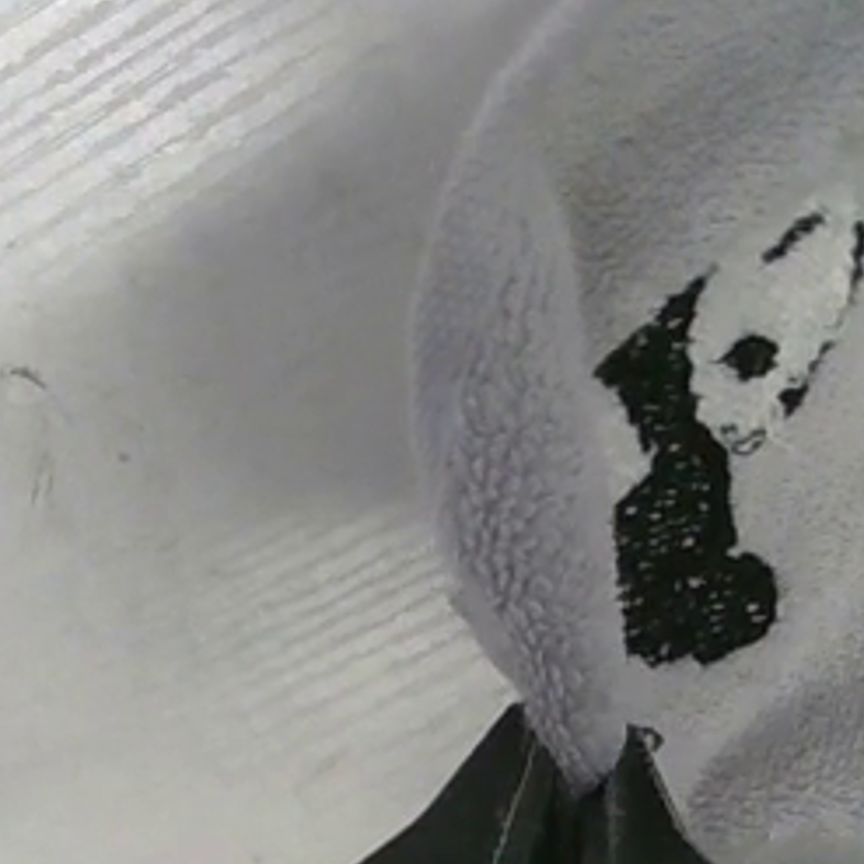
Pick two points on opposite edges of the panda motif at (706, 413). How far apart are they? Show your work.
Real size ≈ 5.4 cm
Opposite edges: (643, 658), (748, 255)
Size in pixels = √((748 − 643)² + (658 − 255)²) = 416 px
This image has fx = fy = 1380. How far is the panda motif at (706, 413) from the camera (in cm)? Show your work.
Depth = focal length × real size / size in pixels = 1380 × 5.4 / 416 = 17.9 cm
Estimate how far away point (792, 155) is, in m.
0.17
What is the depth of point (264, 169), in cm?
16.9
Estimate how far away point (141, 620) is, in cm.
19.0
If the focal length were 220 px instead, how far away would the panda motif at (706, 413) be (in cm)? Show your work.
Depth = focal length × real size / size in pixels = 220 × 5.4 / 416 = 2.9 cm
